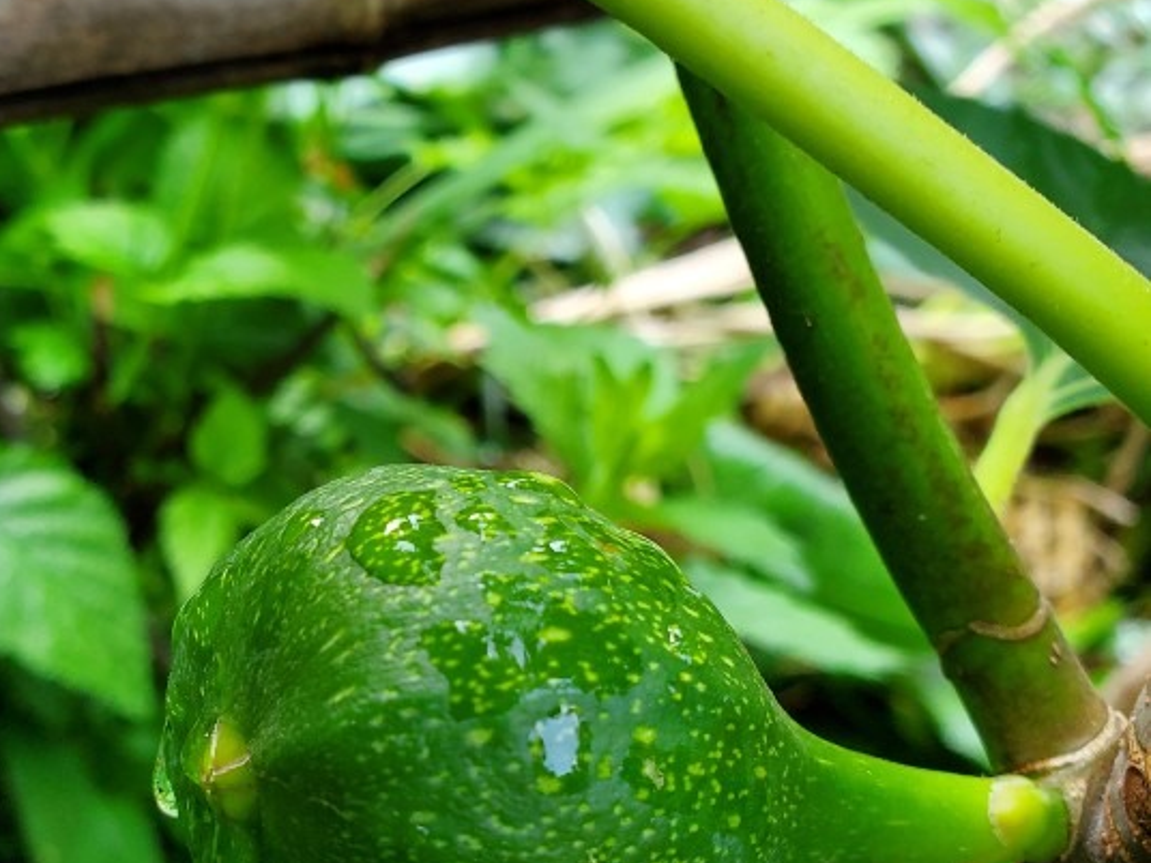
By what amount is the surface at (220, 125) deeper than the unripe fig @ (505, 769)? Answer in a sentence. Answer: Measured from the camera, the surface at (220, 125) sits behind the unripe fig @ (505, 769) by 0.202 m.
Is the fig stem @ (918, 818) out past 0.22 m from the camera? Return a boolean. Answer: False
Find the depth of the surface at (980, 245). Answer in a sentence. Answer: The distance from the camera to the surface at (980, 245) is 0.151 m.
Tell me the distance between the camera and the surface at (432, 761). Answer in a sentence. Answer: The camera is separated from the surface at (432, 761) by 0.152 m.
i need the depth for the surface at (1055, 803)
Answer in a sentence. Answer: The image puts the surface at (1055, 803) at a depth of 0.174 m.
